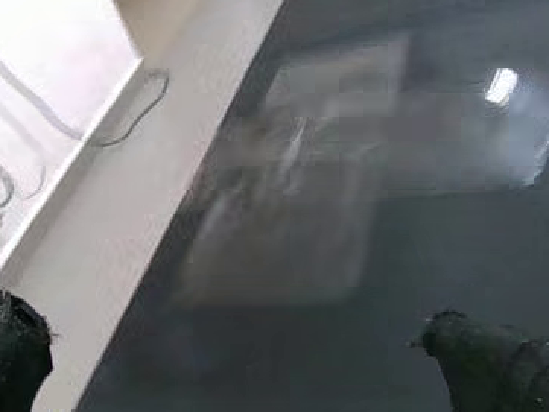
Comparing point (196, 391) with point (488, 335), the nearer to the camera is point (488, 335).
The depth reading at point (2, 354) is 79 mm.
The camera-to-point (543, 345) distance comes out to 85 mm.
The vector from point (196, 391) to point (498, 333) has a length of 172 mm.
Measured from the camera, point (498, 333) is 93 mm away.
